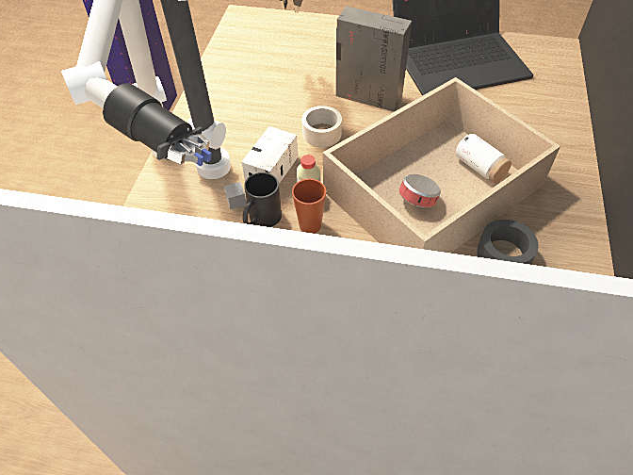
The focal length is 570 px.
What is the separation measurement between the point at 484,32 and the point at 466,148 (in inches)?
21.01

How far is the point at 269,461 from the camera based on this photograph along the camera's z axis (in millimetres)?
1156

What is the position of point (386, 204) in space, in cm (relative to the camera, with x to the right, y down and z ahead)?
(13.6, -6.3, 109.5)

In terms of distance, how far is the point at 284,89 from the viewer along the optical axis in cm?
150.4

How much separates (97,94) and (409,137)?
2.421ft

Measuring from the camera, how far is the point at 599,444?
780 mm

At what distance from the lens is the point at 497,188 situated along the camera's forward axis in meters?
1.11

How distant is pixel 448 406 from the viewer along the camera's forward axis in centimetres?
77.6

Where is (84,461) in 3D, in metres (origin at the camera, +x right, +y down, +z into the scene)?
(-0.673, 0.649, 1.661)

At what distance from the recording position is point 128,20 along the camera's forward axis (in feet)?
3.28

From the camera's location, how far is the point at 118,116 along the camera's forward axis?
0.83m

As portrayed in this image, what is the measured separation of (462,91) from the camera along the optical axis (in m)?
1.32

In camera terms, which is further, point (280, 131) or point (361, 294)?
point (280, 131)

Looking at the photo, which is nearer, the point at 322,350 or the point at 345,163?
the point at 322,350

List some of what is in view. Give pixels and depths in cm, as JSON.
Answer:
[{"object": "block", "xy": [235, 195], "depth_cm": 122.7}, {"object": "mug", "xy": [263, 205], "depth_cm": 116.2}, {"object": "can", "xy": [419, 190], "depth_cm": 118.9}, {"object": "box", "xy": [371, 57], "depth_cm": 134.8}]

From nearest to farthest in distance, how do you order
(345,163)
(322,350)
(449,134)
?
(322,350) → (345,163) → (449,134)

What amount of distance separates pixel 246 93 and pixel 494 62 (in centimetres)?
67.7

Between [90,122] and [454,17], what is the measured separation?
1.71 m
